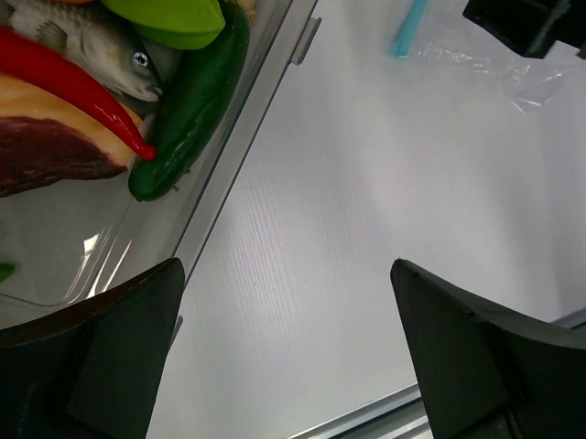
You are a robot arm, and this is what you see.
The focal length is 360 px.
distance from the surface at (130,337) to the surface at (361,76) is roughly 32.7 centimeters
The surface at (120,182) sits 28.9 centimeters from the camera.
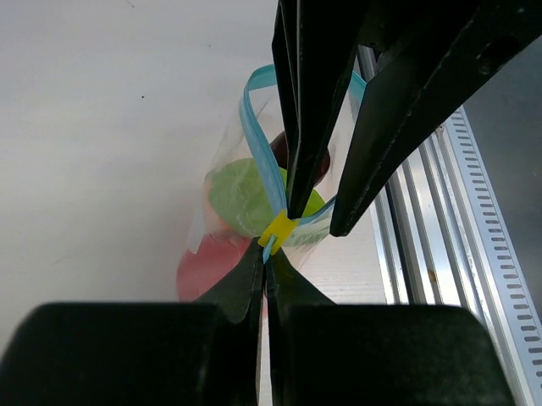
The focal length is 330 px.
distance from the surface at (14,84) to the surface at (106,257) is roughly 23.5 centimeters
The surface at (14,84) sits 36.6 centimeters from the camera.
